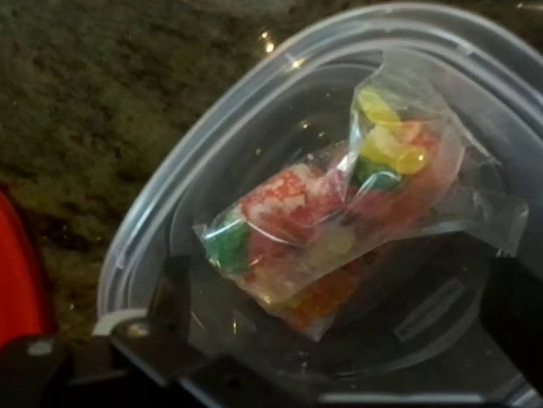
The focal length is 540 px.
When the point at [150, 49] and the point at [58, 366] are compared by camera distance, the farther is the point at [150, 49].
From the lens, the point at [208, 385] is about 9 centimetres away.
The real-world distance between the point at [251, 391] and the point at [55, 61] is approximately 18 centimetres.
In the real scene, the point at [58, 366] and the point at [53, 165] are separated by 16 centimetres, point to point.
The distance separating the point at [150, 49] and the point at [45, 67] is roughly 4 centimetres.
